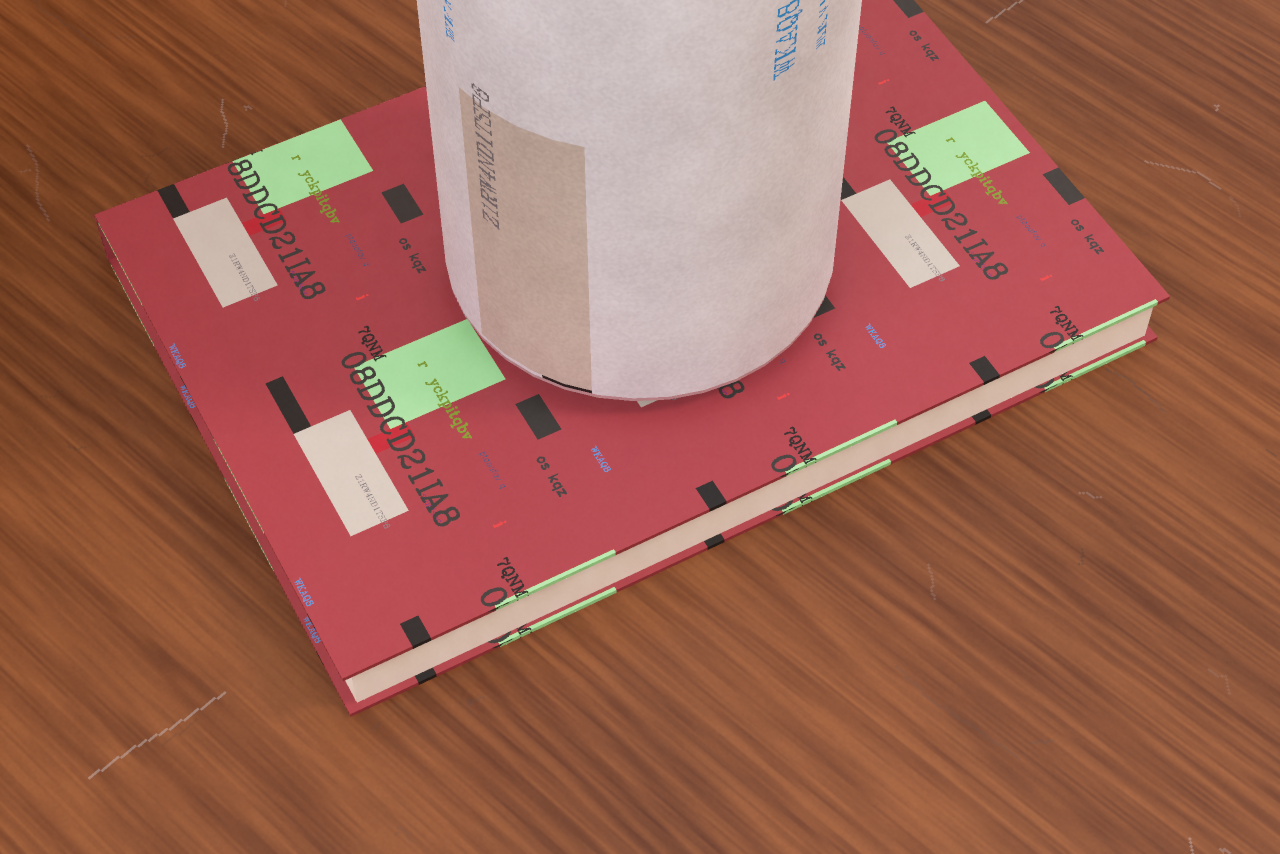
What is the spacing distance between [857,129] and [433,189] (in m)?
0.09

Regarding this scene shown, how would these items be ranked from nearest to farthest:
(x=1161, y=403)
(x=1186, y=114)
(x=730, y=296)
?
(x=730, y=296), (x=1161, y=403), (x=1186, y=114)

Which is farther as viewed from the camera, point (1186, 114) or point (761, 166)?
point (1186, 114)

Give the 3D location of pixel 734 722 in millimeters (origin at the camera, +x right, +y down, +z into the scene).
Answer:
(16, 51, 398)

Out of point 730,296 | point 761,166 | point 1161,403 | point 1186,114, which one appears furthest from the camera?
point 1186,114

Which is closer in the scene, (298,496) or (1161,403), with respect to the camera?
(298,496)

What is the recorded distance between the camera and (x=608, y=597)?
0.41 m

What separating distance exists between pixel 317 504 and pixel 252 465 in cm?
1.5

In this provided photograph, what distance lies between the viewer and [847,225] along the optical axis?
444 millimetres

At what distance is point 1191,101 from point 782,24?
165 millimetres

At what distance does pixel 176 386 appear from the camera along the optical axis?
0.44 meters

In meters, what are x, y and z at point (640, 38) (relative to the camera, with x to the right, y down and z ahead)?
(0.000, -0.058, 0.340)

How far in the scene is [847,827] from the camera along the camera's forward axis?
38.6 cm

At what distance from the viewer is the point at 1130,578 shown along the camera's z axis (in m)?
0.41

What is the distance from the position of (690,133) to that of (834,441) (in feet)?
0.26

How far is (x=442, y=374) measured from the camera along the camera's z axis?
424mm

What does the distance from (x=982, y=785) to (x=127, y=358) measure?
0.597 ft

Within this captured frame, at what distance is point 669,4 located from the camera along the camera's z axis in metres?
0.34

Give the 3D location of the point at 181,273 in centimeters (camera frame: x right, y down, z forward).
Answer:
(-8.8, -2.9, 43.8)

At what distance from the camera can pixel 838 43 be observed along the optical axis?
0.37 m

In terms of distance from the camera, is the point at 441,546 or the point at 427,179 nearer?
the point at 441,546

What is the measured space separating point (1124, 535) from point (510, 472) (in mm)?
113

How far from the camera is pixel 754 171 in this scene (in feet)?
1.22
